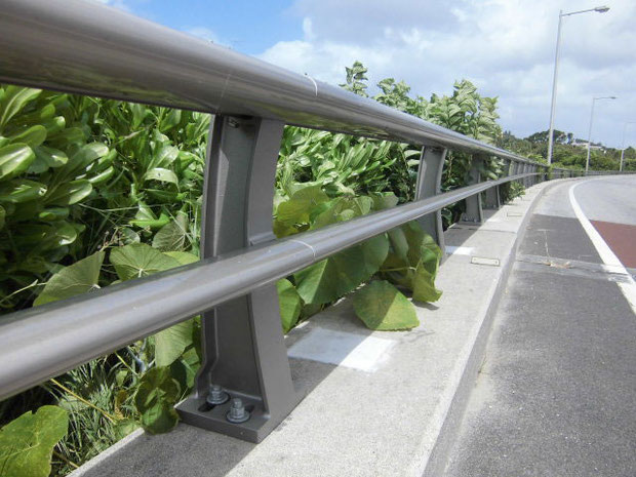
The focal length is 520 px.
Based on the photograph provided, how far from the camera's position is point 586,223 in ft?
28.5

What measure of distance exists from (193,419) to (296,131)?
2.97m

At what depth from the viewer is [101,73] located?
2.83 feet

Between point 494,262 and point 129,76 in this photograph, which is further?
point 494,262

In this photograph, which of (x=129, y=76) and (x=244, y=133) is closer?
(x=129, y=76)

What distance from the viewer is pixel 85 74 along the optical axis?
0.86 m

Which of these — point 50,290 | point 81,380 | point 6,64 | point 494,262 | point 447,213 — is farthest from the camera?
point 447,213

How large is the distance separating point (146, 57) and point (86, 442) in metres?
1.43

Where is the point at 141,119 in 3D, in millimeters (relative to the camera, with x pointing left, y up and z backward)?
(815, 548, -2387)

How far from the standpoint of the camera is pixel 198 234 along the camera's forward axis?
2367 millimetres

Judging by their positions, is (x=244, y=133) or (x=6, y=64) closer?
(x=6, y=64)

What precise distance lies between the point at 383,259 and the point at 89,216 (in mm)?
1341

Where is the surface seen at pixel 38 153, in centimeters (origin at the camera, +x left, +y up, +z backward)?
(94, 29, -174)

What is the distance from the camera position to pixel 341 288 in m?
2.29

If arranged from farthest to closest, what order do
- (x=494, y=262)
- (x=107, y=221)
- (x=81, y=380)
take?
(x=494, y=262) > (x=107, y=221) > (x=81, y=380)

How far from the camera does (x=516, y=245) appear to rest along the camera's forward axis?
5.23 meters

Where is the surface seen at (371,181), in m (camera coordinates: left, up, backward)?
(-0.51, 0.54, -4.88)

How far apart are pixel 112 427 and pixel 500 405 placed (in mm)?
1509

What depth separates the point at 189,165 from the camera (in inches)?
109

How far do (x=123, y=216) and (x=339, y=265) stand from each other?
1.01m

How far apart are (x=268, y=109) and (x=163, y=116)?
1602mm

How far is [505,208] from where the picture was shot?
8156mm

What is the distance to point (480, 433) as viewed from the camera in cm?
196
